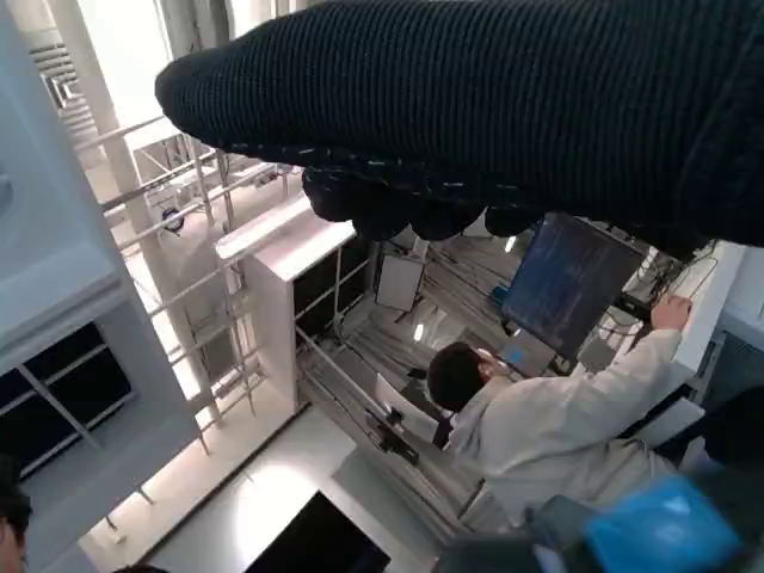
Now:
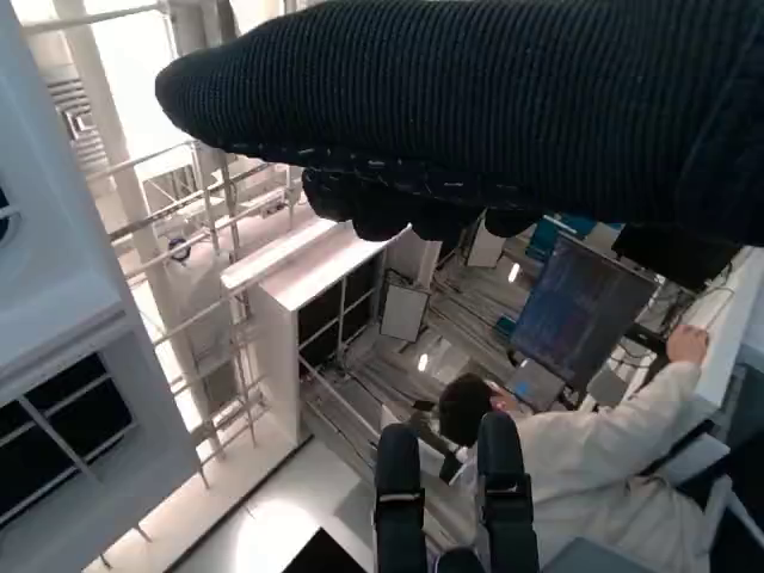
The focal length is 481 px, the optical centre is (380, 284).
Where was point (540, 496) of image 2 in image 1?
[522, 457]
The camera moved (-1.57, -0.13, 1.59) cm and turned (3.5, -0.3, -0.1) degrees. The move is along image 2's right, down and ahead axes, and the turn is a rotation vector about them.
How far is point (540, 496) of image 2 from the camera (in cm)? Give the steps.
In image 1: (522, 457)
Lens distortion: small
Corrected for the turn = (522, 457) rotated by (-3.5, 0.3, 0.1) degrees = (528, 492)
Disparity in x = 528 − 540 = -12 px
Pixels from centre = 528 − 380 = 148 px
Depth = (focal length × move right − pixels from centre × move ahead) / disparity = (481 × (-1.57) − 148 × 1.59) / (-12) = (-755.17 − 235.32) / (-12) = -990.49 / (-12) = 82.5 cm
